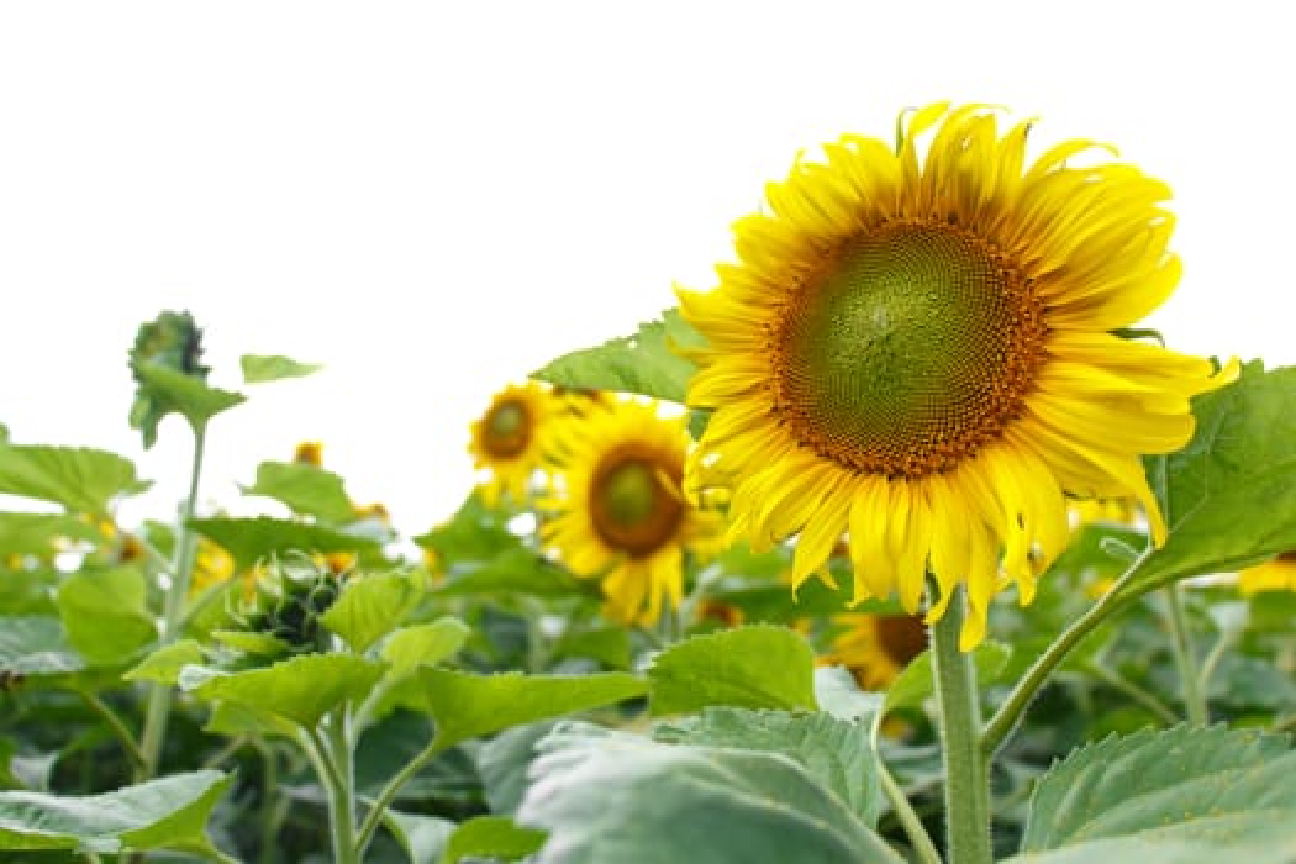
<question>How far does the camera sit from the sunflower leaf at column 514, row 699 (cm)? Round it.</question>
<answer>It's about 131 centimeters away.</answer>
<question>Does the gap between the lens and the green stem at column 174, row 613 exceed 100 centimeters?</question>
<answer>Yes</answer>
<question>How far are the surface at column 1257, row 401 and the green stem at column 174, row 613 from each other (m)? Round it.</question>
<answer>~0.97 meters</answer>
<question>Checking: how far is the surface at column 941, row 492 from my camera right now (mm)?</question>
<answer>About 1134 millimeters.</answer>
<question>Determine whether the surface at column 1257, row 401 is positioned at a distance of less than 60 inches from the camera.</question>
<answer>Yes</answer>
